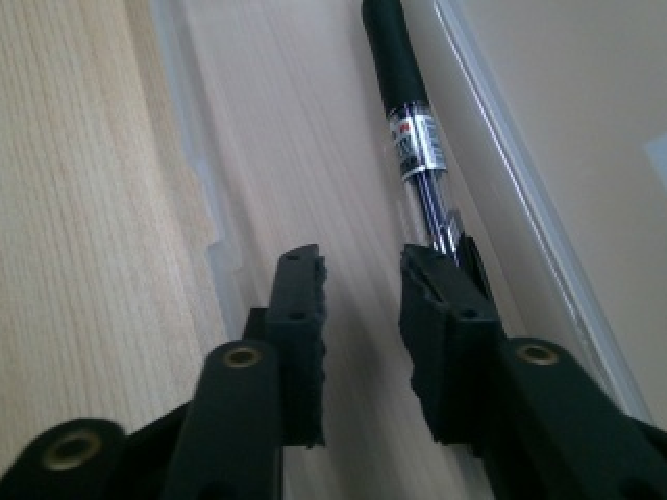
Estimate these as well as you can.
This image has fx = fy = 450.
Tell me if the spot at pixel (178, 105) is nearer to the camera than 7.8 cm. no
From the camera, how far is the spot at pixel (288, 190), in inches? That's 4.8 in.
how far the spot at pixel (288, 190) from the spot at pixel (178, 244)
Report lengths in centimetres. About 3.3 cm apart.
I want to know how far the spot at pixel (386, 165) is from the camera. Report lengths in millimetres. The depth is 126 mm.
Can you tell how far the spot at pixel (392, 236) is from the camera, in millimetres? It's roughly 120 mm from the lens.
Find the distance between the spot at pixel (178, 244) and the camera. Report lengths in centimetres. Close to 11.8 cm.
